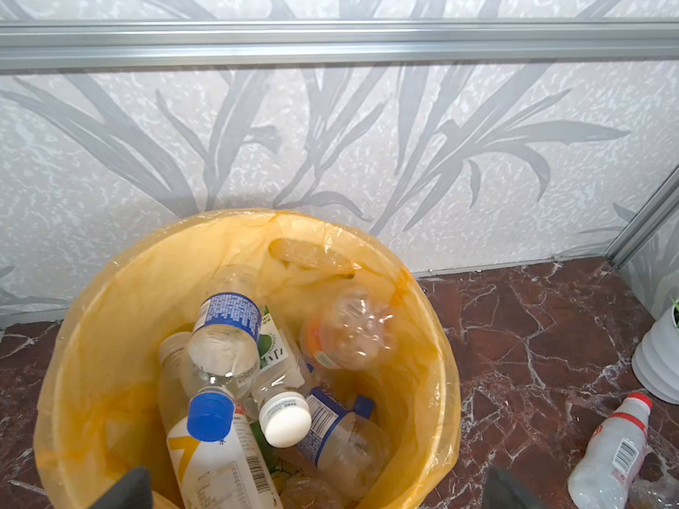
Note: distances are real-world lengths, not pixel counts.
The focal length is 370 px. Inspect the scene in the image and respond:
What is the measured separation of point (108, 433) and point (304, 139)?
0.382 meters

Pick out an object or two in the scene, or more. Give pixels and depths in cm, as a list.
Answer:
- bottles (222,468): 26.4 cm
- bin (448,384): 24.2 cm

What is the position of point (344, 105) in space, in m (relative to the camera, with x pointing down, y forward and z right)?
(-0.175, 0.479, 0.004)

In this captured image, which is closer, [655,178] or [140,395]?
[140,395]

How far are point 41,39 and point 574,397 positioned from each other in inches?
30.70

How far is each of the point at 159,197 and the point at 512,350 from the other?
0.593 metres

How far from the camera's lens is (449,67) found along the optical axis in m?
0.478

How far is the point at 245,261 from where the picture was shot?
362mm

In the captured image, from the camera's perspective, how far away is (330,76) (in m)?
0.452

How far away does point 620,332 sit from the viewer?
26.24 inches

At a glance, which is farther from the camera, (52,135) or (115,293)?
(52,135)

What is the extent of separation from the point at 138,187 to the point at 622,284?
2.834 feet

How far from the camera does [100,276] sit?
0.267 m

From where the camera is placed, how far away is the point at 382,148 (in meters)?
0.534

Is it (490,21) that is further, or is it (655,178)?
(655,178)

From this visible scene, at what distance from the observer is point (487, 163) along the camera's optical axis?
1.948 ft

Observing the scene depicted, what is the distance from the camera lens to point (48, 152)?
429mm

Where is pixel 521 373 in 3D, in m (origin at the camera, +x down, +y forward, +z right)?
(0.179, 0.594, 0.286)
